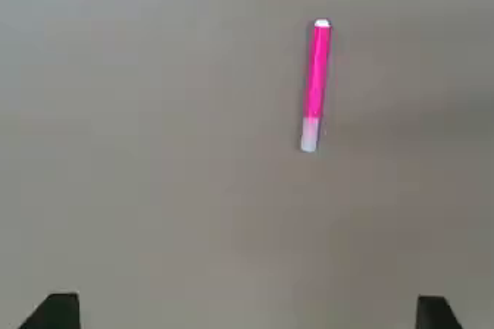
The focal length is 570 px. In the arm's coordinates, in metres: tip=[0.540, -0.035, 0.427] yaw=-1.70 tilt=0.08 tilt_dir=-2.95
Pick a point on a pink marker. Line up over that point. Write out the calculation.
Pink marker: pixel (319, 46)
Going straight down, the gripper lands at: (270, 86)
Gap right in the picture ~ 0.048 m
Gap up in the picture ~ 0.041 m
Picture right, in the arm's axes = (cos(yaw), sin(yaw)) = (cos(-1.70), sin(-1.70)) = (-0.129, -0.992)
Picture up, in the arm's axes = (-sin(yaw), cos(yaw)) = (0.992, -0.129)
Move = gap right * picture right + gap up * picture up = 0.048 * (-0.129, -0.992) + 0.041 * (0.992, -0.129) = (0.034, -0.053) m
Target = tip + move = (0.540, -0.035) + (0.034, -0.053) = (0.574, -0.088) m
Length of the move = sqrt(0.034**2 + (-0.053)**2) = 0.063 m
Lined up before moving (within 0.02 m)? 0.063 >= 0.02, so no
